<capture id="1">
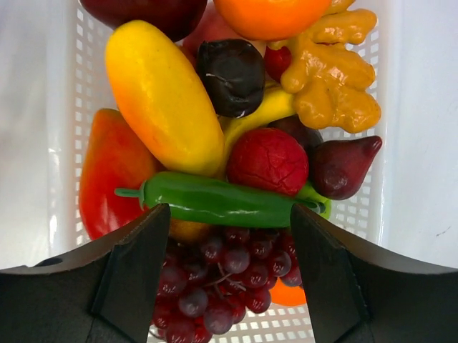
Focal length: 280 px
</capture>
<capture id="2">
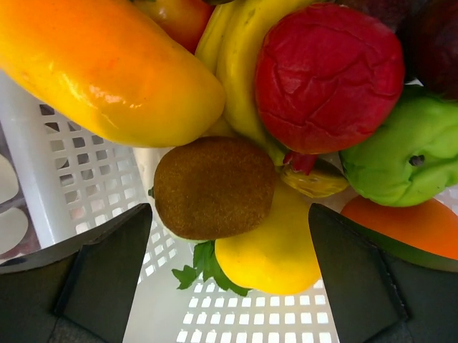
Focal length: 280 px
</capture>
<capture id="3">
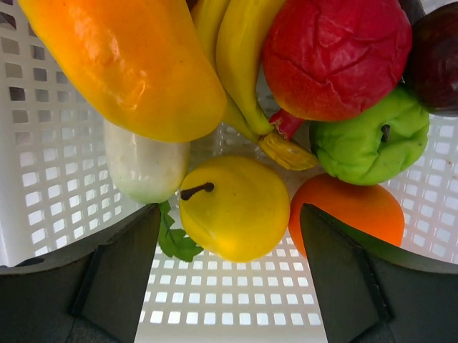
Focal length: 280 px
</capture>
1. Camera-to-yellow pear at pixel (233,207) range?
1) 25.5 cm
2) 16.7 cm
2
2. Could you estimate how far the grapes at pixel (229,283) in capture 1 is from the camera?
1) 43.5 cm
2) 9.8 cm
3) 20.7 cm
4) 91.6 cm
3
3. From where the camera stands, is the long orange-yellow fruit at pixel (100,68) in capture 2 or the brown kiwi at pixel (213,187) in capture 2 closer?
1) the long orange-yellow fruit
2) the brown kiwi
1
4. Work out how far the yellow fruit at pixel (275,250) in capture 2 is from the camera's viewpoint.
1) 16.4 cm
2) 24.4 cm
1
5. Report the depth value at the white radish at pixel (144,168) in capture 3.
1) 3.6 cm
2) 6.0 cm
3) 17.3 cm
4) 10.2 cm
3
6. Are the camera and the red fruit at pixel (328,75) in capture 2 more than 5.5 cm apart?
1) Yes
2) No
1
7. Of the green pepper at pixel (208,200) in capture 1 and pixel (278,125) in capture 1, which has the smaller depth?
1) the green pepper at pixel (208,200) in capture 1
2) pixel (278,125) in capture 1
1
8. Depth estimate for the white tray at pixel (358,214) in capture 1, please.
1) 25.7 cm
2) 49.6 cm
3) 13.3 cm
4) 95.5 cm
1
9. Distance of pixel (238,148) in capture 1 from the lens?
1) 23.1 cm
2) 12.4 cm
1
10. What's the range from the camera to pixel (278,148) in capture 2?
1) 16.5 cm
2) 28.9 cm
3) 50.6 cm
1
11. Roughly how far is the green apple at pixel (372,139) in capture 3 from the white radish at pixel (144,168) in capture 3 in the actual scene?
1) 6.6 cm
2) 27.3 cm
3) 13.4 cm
3
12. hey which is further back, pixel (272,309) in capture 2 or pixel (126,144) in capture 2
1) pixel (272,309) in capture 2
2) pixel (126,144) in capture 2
1
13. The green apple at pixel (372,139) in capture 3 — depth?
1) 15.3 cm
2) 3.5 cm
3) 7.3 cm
1
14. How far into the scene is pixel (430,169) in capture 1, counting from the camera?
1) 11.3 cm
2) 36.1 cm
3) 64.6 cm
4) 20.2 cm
2
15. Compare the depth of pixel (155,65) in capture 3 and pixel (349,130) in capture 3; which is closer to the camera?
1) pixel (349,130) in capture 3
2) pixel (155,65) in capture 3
2
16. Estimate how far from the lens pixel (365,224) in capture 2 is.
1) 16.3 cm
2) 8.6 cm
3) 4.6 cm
1
